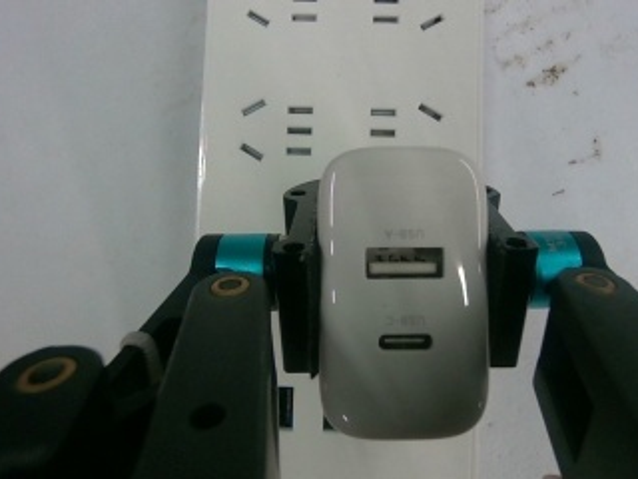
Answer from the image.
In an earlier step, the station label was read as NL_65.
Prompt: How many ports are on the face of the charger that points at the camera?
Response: There are two ports on that face.

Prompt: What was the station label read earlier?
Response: It was NL_65.

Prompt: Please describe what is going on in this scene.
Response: A dark gripper with teal parts is holding a glossy white charger by its sides. Below it is a long white power strip with rows of socket slots, lying on a pale surface with a few dark marks.

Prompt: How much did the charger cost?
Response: I can't tell the charger's price from this photo.

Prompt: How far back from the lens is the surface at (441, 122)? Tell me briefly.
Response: From the lens, the surface at (441, 122) is about 12.8 centimetres away.

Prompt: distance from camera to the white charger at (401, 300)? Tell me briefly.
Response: Seen from the camera, the white charger at (401, 300) lies at a depth of 8.3 centimetres.

